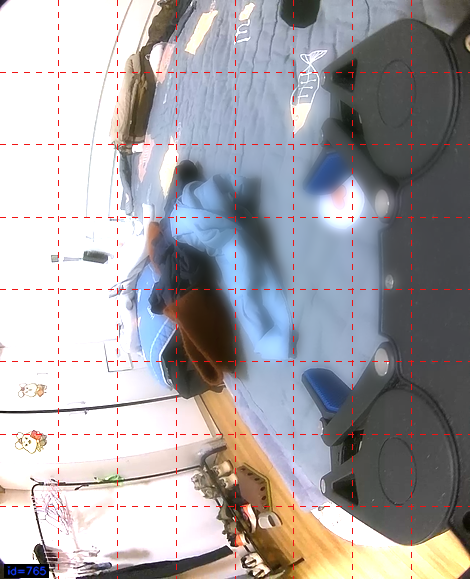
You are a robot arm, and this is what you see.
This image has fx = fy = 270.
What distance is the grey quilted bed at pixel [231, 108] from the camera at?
The grey quilted bed at pixel [231, 108] sits about 469 mm away.
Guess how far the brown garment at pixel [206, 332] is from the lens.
461 mm from the camera.
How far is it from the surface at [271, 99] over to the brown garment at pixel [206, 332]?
About 405 mm, straight-line.
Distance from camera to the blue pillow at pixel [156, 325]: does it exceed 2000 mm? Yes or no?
no
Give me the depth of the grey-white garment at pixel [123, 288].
Somewhere near 1034 mm.
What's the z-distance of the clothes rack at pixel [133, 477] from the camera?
Maybe 1414 mm.
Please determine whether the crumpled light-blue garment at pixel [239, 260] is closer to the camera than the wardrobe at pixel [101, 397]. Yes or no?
yes
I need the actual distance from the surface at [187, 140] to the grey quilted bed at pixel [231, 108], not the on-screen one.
About 262 mm, straight-line.
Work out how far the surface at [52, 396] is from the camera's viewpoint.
Somewhere near 1471 mm.
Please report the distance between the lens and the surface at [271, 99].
The surface at [271, 99] sits about 360 mm away.
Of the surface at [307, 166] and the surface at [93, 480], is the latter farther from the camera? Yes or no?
yes
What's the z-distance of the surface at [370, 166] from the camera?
The camera is 63 mm from the surface at [370, 166].
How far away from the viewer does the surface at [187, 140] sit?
Roughly 689 mm from the viewpoint.
